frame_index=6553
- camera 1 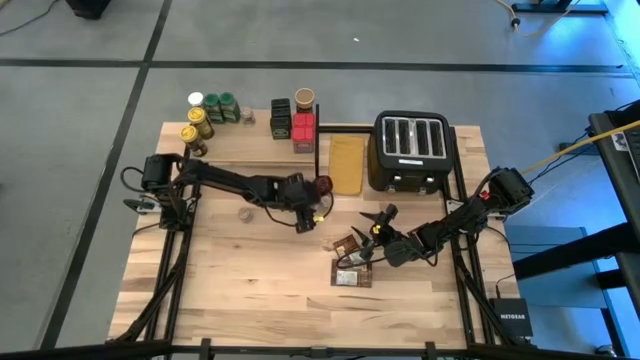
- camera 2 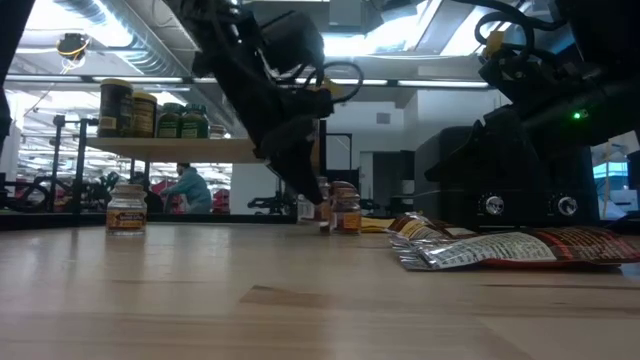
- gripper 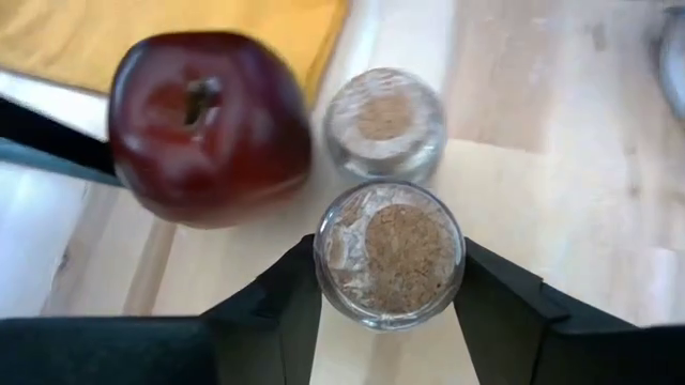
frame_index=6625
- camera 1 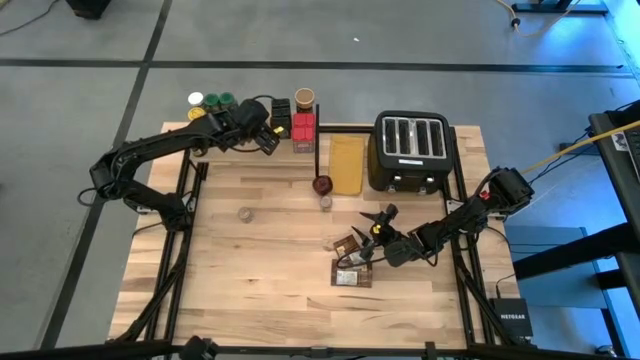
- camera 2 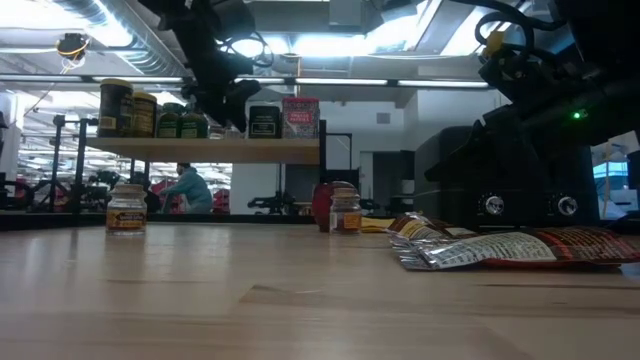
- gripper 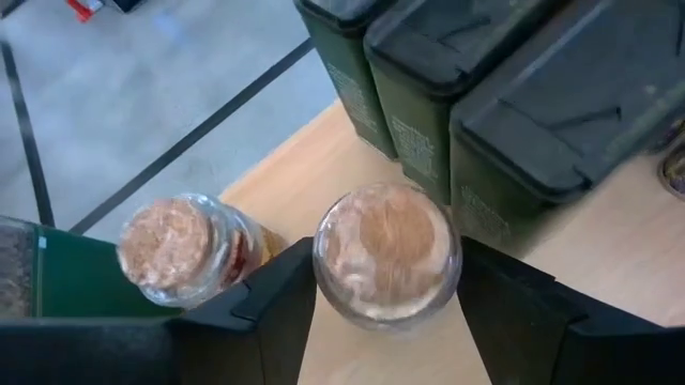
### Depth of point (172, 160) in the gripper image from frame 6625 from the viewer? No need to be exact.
147 cm.

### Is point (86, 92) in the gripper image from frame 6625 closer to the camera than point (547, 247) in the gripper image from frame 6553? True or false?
False.

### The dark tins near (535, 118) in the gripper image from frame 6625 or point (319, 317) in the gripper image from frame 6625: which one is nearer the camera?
The dark tins near (535, 118) in the gripper image from frame 6625.

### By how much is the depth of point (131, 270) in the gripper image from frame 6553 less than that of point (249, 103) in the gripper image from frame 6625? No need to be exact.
130 cm.

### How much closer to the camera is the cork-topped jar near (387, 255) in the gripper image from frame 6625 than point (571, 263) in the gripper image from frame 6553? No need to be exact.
5 cm.

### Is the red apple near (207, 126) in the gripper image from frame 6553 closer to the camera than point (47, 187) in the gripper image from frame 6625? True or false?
True.

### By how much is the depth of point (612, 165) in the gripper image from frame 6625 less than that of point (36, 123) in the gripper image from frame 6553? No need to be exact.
3 cm.

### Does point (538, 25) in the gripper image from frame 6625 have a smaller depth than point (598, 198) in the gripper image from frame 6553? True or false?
True.

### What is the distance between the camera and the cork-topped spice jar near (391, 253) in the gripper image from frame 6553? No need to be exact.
8 cm.

